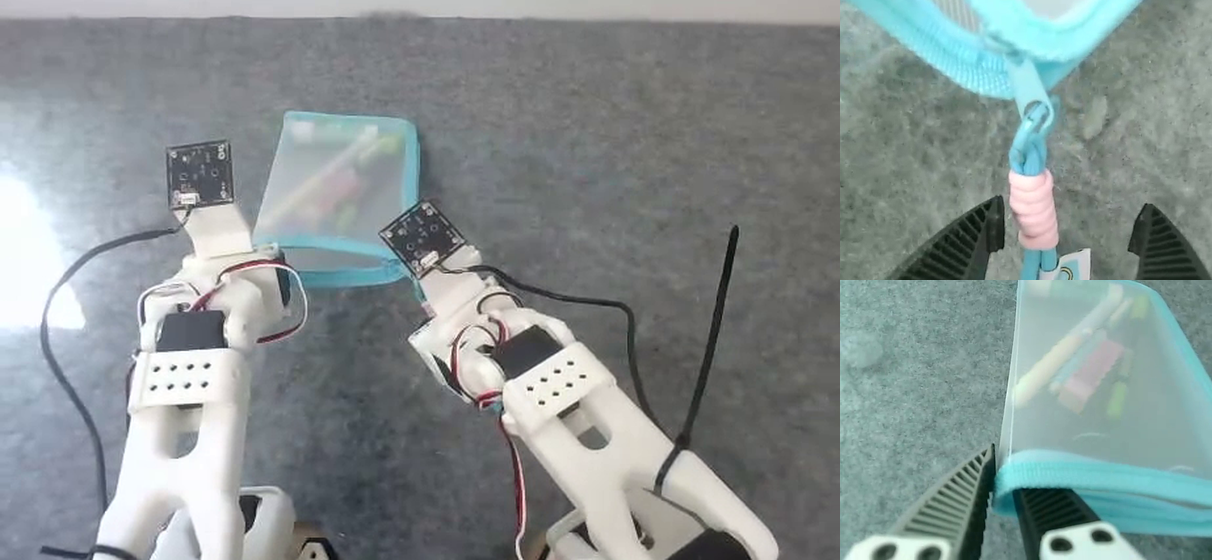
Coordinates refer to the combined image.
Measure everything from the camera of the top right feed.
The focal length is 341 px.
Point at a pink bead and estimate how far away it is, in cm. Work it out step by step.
Pixel: (1034, 207)
Opposite edges: (1013, 212), (1054, 207)
Size in pixels = √((1054 - 1013)² + (212 - 207)²) = 41 px
Real size ≈ 1.5 cm
Distance = focal length · real size / size in pixels = 341 · 1.5 / 41 = 12.5 cm
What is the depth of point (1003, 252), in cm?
16.9
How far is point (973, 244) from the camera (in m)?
0.105
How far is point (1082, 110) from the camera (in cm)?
17.8
